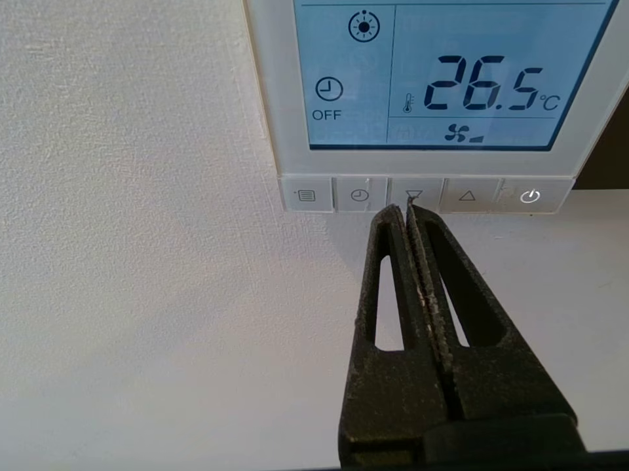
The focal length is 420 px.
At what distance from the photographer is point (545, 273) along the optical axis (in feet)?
0.62

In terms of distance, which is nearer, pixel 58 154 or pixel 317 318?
pixel 58 154

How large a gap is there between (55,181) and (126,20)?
7.3 cm

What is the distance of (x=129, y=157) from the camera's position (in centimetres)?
14.6

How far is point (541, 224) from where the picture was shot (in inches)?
6.45

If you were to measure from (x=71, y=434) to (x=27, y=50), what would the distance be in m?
0.40

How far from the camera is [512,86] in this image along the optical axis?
0.320ft

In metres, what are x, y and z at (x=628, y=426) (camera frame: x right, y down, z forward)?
(0.278, 0.170, 0.348)

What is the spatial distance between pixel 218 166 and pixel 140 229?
0.05 meters

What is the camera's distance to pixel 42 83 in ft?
0.41

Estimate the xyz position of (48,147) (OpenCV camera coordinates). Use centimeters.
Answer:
(-8.8, -2.9, 14.5)

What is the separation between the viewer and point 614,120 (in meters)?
0.11

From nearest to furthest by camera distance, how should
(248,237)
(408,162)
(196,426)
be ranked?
(408,162) < (248,237) < (196,426)

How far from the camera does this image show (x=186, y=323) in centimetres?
23.6

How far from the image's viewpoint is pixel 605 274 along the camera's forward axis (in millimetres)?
187

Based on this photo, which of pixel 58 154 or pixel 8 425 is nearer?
pixel 58 154

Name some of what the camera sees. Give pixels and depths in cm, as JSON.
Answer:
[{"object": "down-arrow button", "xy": [415, 195], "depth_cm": 12.4}]

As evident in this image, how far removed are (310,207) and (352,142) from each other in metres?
0.03
